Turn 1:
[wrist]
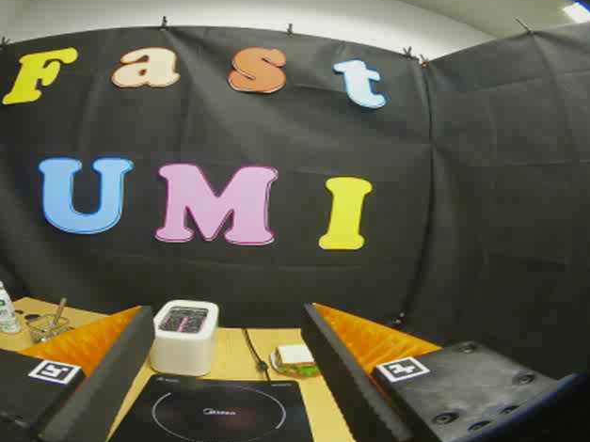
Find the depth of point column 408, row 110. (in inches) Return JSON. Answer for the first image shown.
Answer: {"estimate_in": 37.2}
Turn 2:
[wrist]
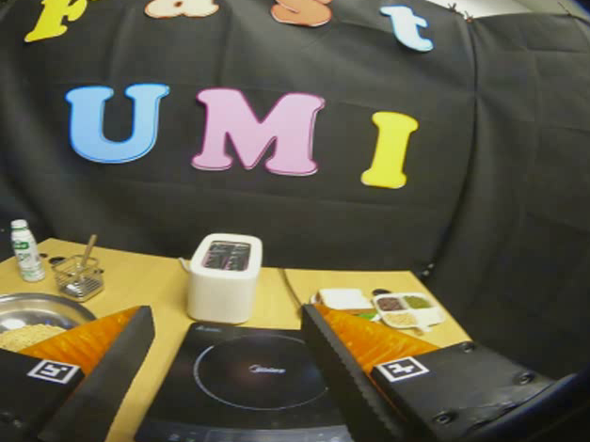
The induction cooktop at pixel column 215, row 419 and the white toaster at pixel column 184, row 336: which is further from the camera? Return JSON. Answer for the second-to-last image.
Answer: {"estimate": "white toaster"}
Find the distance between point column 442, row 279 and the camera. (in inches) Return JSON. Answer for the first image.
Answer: {"estimate_in": 37.0}
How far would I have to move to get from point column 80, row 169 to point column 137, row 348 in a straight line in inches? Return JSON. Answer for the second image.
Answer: {"estimate_in": 34.9}
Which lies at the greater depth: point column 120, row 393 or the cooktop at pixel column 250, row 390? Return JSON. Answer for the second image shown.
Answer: {"estimate": "cooktop at pixel column 250, row 390"}
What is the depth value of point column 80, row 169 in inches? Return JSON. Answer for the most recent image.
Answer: {"estimate_in": 27.6}
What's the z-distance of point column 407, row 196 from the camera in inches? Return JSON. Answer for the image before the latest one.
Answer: {"estimate_in": 37.9}
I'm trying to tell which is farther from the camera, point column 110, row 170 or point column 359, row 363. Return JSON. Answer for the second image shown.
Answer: {"estimate": "point column 110, row 170"}
